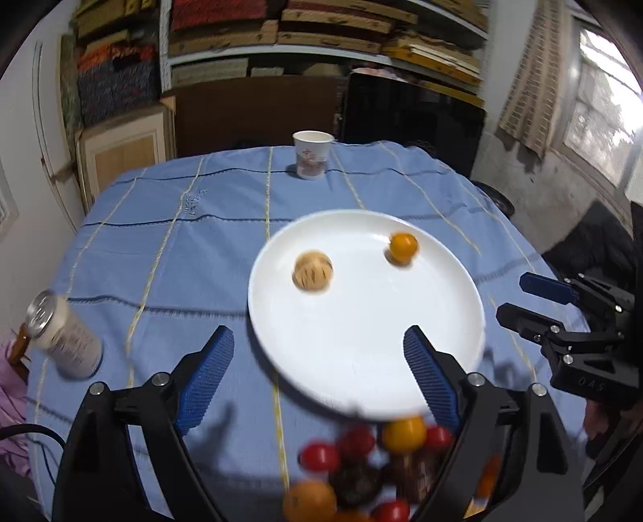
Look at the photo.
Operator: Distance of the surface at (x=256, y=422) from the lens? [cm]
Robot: 17.6 cm
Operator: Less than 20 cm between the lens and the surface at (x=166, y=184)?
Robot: no
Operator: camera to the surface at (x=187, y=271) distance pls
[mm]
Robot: 280 mm
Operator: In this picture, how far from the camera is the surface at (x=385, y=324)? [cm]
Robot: 25.0 cm
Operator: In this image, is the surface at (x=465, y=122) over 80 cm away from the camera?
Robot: yes
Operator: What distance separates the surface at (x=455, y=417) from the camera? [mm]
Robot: 57 mm
